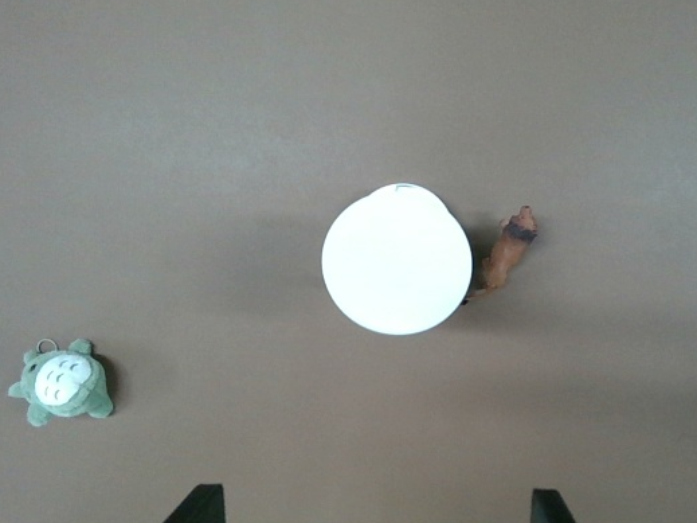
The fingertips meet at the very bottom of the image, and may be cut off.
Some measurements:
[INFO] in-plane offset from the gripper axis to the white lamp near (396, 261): 0.1 cm to the left / 8.7 cm up.
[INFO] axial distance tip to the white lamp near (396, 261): 24.8 cm.
